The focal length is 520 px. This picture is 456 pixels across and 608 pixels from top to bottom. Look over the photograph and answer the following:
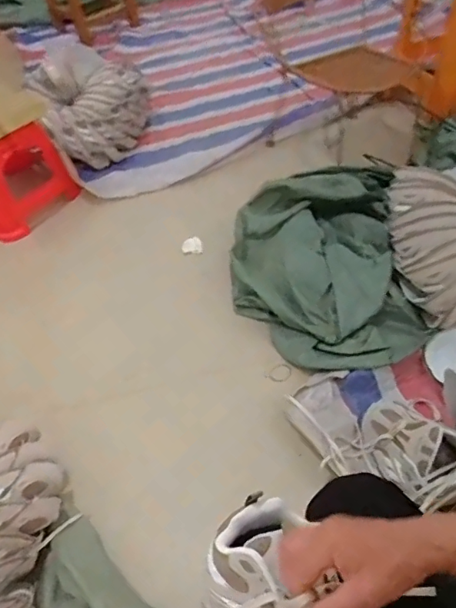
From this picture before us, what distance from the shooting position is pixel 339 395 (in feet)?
3.374

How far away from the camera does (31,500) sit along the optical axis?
2.843 ft

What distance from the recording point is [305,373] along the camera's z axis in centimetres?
111.0

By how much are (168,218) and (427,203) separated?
73.9cm

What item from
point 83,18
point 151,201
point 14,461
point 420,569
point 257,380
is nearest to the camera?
point 420,569

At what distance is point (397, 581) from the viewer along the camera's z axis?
0.351m

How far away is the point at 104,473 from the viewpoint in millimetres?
1215

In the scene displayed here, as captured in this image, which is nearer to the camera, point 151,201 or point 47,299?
point 47,299

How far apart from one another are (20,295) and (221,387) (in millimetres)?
555

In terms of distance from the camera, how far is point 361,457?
3.120ft

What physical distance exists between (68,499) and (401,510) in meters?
0.643

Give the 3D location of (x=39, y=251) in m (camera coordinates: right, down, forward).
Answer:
(-0.497, -0.131, 1.438)

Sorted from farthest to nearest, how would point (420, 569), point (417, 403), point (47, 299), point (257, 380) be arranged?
point (47, 299) → point (257, 380) → point (417, 403) → point (420, 569)

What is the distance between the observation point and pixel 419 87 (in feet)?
5.261

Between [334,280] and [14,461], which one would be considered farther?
[334,280]

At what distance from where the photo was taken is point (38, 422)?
3.918ft

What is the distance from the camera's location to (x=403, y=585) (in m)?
0.350

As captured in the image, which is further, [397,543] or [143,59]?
[143,59]

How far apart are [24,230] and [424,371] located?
1.186 m

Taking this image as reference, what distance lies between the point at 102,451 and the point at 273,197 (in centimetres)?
79.2

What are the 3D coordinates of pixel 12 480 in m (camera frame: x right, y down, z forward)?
(-0.364, 0.303, 0.877)

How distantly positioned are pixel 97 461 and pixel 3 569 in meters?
0.445

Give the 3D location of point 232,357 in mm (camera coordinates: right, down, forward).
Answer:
(12, 124, 1154)
